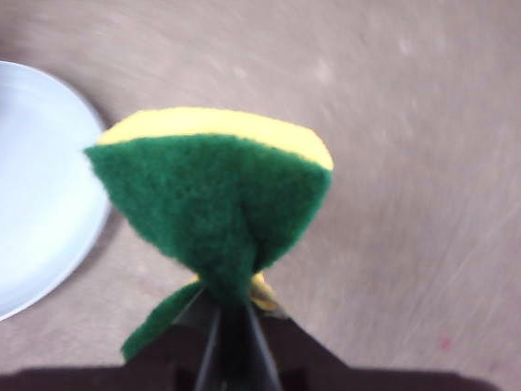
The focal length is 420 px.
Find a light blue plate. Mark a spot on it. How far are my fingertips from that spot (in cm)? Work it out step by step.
Where the fingertips would meet: pixel (232, 287), depth ≈ 13.4 cm
Light blue plate: pixel (20, 202), depth ≈ 30.3 cm
Ahead = object depth − fingertip depth = 30.3 − 13.4 = 16.9 cm
Right of the fingertips ≈ -15.3 cm
Down from the fingertips ≈ -2.9 cm
Distance = √(ahead² + right² + down²) = √(16.9² + (-15.3)² + (-2.9)²) = 23.0 cm
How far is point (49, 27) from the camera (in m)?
0.359
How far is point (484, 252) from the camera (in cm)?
33.0
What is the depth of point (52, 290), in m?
0.291
